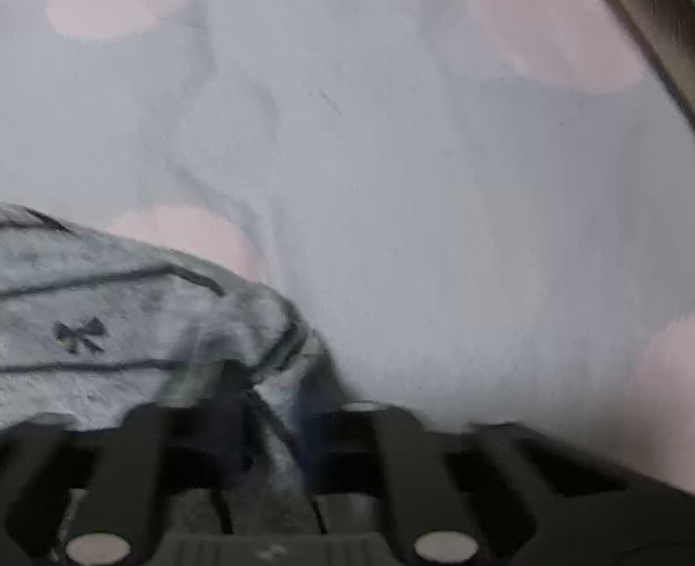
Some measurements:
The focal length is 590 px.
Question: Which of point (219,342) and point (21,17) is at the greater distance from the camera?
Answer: Point (21,17).

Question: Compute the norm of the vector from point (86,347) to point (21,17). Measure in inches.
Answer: 6.2 inches.

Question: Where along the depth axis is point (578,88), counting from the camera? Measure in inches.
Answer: 7.0 inches.

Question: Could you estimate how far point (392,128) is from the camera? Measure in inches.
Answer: 7.0 inches.

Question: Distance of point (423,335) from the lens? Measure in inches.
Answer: 6.3 inches.

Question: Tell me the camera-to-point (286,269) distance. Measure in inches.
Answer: 6.6 inches.

